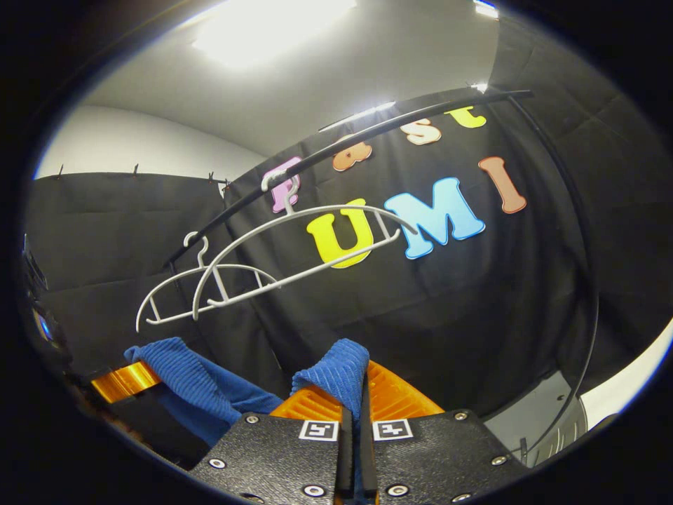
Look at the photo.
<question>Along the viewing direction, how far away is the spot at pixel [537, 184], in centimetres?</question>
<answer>58.8</answer>
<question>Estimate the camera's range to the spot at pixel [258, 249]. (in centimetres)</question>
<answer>103.9</answer>
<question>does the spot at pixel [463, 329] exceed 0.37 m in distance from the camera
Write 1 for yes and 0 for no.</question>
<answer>1</answer>
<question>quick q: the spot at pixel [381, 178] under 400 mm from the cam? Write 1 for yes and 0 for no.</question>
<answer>0</answer>
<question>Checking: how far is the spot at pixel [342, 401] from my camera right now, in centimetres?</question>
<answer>8.6</answer>
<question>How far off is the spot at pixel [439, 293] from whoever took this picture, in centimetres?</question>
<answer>72.5</answer>
